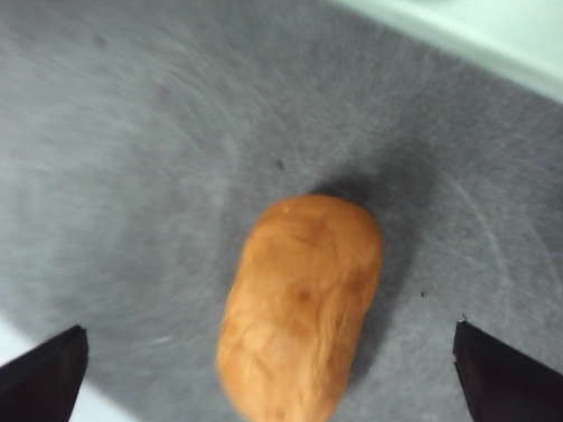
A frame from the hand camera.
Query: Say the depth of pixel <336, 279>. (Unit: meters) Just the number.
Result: 0.167
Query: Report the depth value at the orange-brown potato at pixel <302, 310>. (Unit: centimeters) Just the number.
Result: 16.7
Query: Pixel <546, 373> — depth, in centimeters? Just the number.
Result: 9.5
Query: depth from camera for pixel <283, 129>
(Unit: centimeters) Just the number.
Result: 22.0
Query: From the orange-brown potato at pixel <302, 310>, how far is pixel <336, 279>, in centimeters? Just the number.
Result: 1.5
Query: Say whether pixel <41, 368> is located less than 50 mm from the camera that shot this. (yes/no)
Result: no
